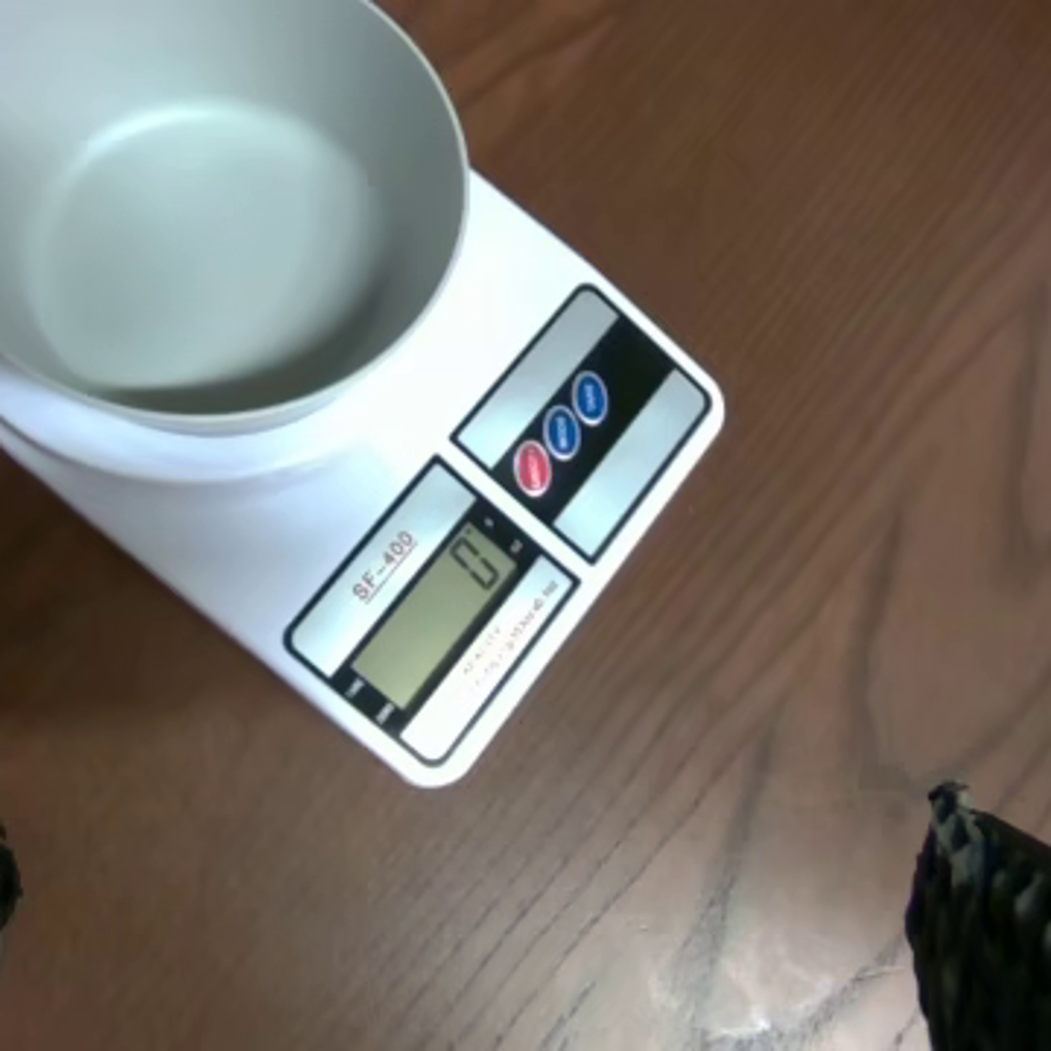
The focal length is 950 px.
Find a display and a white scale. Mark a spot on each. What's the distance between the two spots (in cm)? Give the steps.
Display: pixel (471, 570), depth: about 26.4 cm
White scale: pixel (398, 535), depth: about 26.0 cm
Offset across the image: about 2.2 cm
Depth offset = 26.4 - 26.0 = 0.4 cm
Straight-line distance = sqrt(offset across the image^2 + depth offset^2) = sqrt(2.2^2 + 0.4^2) = 2.2 cm
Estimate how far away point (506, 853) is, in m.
0.27
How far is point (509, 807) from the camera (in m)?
0.27
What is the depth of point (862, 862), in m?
0.28
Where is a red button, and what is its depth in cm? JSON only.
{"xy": [529, 456], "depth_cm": 27.4}
